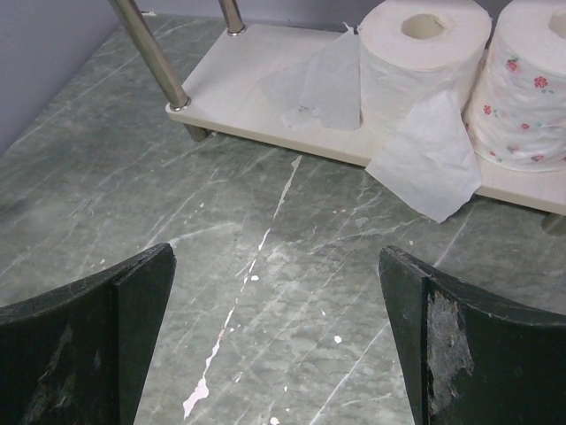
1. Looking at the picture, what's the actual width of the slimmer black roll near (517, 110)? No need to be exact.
Slimmer black roll not found.
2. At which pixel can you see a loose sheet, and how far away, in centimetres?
(433, 159), 32 cm
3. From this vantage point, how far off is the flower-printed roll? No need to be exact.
26 cm.
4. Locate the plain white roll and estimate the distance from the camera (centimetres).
(424, 62), 28 cm
